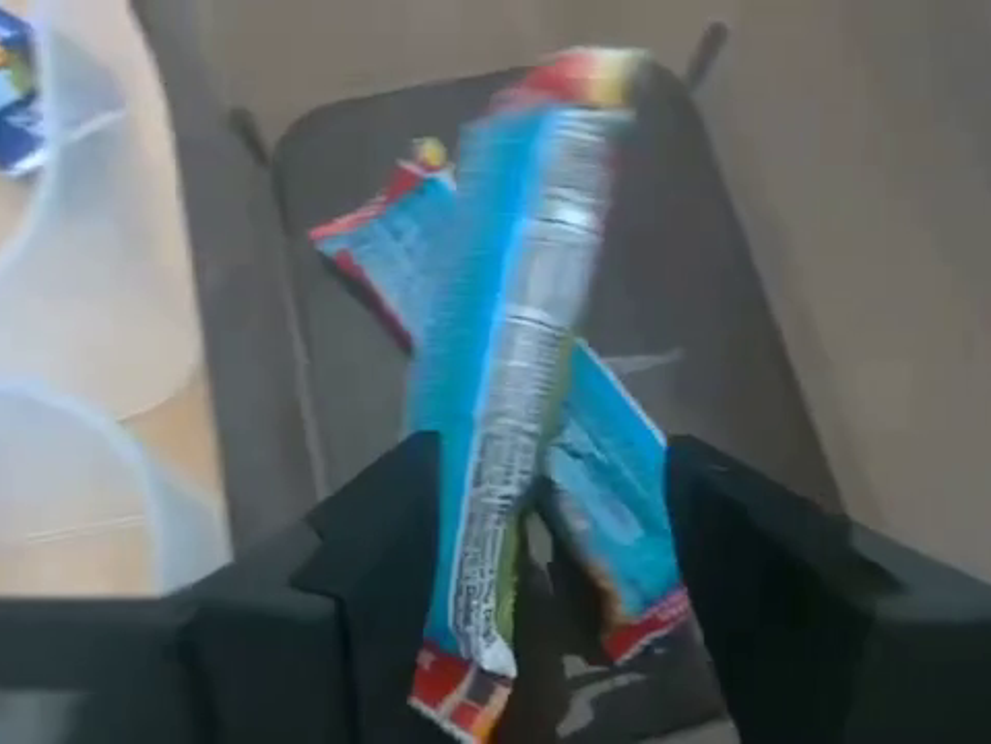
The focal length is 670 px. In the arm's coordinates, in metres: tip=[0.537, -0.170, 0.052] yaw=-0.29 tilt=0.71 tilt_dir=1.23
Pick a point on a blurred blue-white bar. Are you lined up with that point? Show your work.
Blurred blue-white bar: pixel (521, 352)
Where the gripper would land if lowered straight down: (532, 516)
Offset right in the picture ~ -0.006 m
Offset up in the picture ~ 0.020 m
Picture right, in the arm's axes = (cos(yaw), sin(yaw)) = (cos(-0.29), sin(-0.29)) = (0.958, -0.286)
Picture up, in the arm's axes = (-sin(yaw), cos(yaw)) = (0.286, 0.958)
Move = offset right * picture right + offset up * picture up = -0.006 * (0.958, -0.286) + 0.020 * (0.286, 0.958) = (0.000, 0.021) m
Target = tip + move = (0.537, -0.170) + (0.000, 0.021) = (0.537, -0.149) m
Length of the move = sqrt(0.000**2 + 0.021**2) = 0.021 m
Lined up (within 0.02 m)? 0.021 >= 0.02, so no
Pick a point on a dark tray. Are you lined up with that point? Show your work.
Dark tray: pixel (686, 290)
Where the gripper would land if lowered straight down: (532, 516)
Offset right in the picture ~ 0.044 m
Offset up in the picture ~ 0.062 m
Picture right, in the arm's axes = (cos(yaw), sin(yaw)) = (cos(-0.29), sin(-0.29)) = (0.958, -0.286)
Picture up, in the arm's axes = (-sin(yaw), cos(yaw)) = (0.286, 0.958)
Move = offset right * picture right + offset up * picture up = 0.044 * (0.958, -0.286) + 0.062 * (0.286, 0.958) = (0.060, 0.047) m
Target = tip + move = (0.537, -0.170) + (0.060, 0.047) = (0.597, -0.123) m
Length of the move = sqrt(0.060**2 + 0.047**2) = 0.076 m
Lined up (within 0.02 m)? 0.076 >= 0.02, so no
